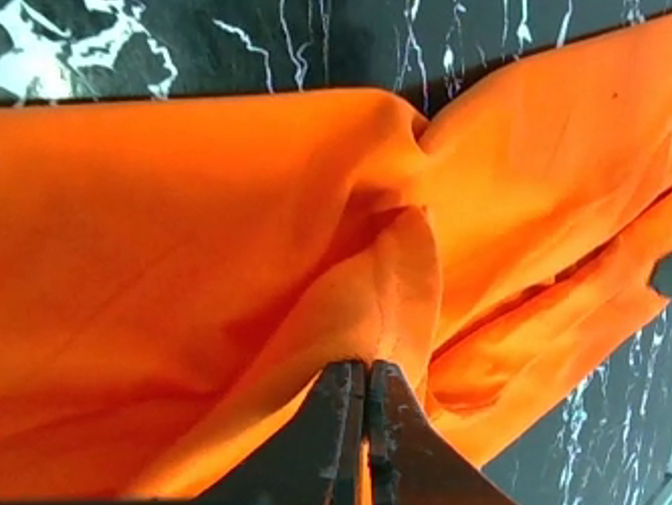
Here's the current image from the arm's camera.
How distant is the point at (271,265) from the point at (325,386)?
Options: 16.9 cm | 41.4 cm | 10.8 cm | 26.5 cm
10.8 cm
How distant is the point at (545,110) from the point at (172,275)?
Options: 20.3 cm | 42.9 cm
20.3 cm
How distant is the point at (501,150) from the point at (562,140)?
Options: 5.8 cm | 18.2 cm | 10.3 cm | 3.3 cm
5.8 cm
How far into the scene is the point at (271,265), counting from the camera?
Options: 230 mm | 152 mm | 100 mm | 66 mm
230 mm
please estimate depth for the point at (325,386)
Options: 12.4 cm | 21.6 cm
12.4 cm
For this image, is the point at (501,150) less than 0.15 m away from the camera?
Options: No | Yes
No
